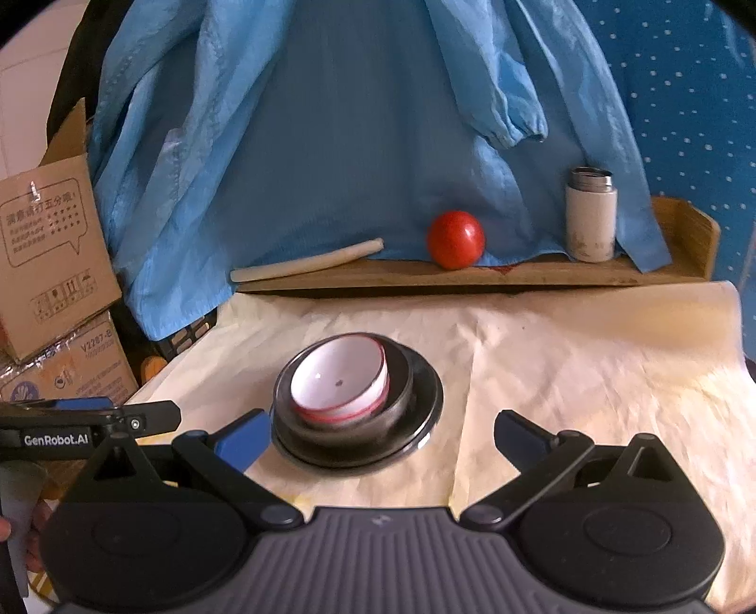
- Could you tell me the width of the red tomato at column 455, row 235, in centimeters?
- 6.9 centimeters
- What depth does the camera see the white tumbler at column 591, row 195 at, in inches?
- 12.8 inches
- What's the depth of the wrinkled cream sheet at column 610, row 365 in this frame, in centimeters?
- 31.8 centimeters
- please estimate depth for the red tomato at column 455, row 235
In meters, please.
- 0.389 meters
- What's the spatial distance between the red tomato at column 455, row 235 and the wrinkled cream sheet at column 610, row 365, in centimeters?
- 22.9 centimeters
